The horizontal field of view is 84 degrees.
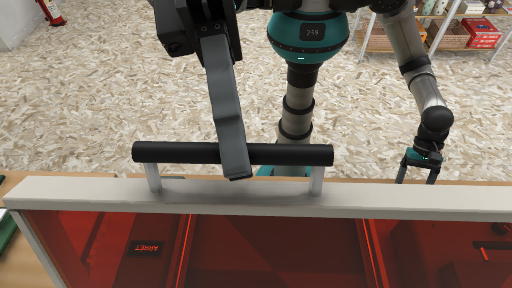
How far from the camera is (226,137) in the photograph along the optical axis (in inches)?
7.31

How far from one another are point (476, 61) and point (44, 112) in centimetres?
392.1

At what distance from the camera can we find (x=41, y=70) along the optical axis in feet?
9.009

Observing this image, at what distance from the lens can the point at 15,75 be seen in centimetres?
270.3

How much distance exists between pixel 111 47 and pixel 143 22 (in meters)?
0.554

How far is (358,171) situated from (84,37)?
3.141m

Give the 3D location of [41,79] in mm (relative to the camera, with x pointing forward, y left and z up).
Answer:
(2657, 2004, 603)

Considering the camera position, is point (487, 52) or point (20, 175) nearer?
point (20, 175)

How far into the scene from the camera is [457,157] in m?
2.008

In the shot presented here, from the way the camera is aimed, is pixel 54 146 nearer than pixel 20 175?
No

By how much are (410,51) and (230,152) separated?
83.8 cm

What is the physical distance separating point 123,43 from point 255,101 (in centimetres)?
168.8

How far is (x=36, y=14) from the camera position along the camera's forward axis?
3288 mm

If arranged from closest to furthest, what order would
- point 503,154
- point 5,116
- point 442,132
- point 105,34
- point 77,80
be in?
point 442,132 < point 503,154 < point 5,116 < point 77,80 < point 105,34

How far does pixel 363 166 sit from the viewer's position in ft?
6.474

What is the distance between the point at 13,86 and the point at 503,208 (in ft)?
11.264

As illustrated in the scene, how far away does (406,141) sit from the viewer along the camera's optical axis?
2.108 metres

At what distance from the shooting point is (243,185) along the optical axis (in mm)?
228

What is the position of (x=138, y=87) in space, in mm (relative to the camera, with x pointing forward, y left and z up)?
(2558, 1057, 508)

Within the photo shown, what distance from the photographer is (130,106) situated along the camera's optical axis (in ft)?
7.878

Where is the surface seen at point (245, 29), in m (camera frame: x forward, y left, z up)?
(3.163, 0.117, 1.274)

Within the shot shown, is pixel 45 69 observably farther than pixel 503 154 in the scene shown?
Yes

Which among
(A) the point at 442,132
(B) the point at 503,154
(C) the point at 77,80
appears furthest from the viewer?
(C) the point at 77,80
